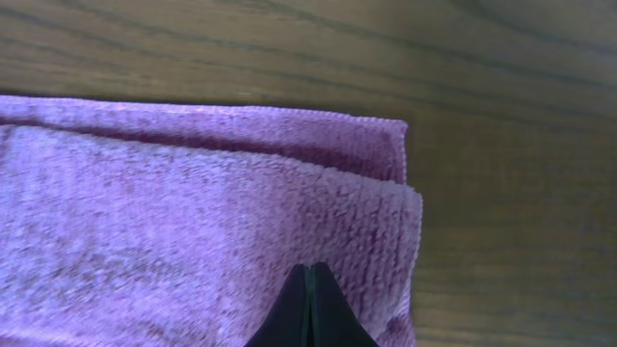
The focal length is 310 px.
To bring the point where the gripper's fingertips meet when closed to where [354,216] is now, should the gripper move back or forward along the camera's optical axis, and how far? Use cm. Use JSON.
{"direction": "forward", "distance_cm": 2.6}

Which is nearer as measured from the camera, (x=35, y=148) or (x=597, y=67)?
(x=35, y=148)

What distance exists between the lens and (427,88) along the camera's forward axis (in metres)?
0.158

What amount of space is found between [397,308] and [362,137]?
0.072 metres

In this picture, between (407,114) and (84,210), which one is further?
(407,114)

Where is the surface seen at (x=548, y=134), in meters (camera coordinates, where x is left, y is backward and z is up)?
(-0.124, -0.158, 0.019)

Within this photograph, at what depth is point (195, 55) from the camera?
0.504 ft

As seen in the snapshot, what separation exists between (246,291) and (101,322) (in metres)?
0.061

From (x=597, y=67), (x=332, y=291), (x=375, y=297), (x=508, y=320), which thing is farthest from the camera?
(x=597, y=67)

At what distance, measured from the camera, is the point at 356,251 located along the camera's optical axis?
0.120 metres

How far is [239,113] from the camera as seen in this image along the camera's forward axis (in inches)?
5.57

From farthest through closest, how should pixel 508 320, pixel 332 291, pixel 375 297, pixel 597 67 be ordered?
pixel 597 67 > pixel 508 320 > pixel 375 297 > pixel 332 291

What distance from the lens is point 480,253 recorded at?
0.148m

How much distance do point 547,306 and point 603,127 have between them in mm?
96

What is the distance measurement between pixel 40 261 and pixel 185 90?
0.313ft

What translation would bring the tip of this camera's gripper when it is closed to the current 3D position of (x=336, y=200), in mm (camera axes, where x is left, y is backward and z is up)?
(-12, -27, 24)

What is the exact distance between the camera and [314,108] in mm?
153

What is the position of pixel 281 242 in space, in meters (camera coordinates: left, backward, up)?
(0.009, -0.124, -0.028)

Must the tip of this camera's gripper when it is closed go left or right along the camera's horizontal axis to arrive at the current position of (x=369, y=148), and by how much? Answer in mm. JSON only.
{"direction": "right", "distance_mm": 29}

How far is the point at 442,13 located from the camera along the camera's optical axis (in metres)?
0.165

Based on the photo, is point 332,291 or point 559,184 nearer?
point 332,291

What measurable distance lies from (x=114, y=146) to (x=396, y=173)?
123 mm

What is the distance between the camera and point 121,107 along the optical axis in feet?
0.466

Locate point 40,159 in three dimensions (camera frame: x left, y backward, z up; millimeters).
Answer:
(113, -133, 5)

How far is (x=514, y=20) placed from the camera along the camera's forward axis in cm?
16.7

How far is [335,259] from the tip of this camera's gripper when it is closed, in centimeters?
2.8

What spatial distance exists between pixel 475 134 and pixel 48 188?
7.80 inches
